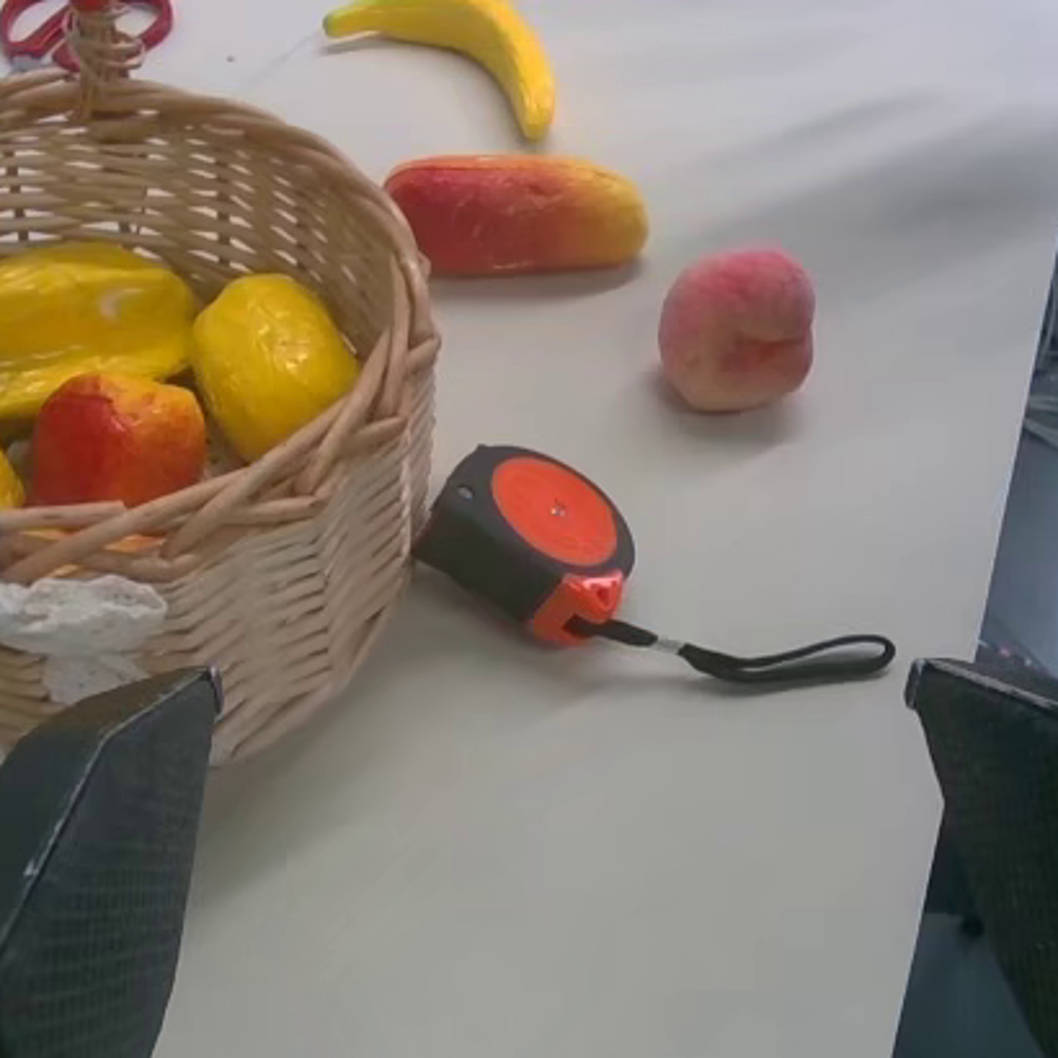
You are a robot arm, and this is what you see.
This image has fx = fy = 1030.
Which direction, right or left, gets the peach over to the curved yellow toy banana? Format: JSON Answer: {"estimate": "left"}
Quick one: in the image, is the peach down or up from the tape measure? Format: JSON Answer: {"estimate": "up"}
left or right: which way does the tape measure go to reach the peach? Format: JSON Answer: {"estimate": "right"}
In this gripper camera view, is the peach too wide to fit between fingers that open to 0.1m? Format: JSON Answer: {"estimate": false}
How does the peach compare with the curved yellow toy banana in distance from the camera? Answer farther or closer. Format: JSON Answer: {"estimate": "closer"}
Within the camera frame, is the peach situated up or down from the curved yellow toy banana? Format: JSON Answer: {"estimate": "down"}
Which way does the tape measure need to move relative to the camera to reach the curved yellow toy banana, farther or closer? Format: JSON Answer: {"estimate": "farther"}
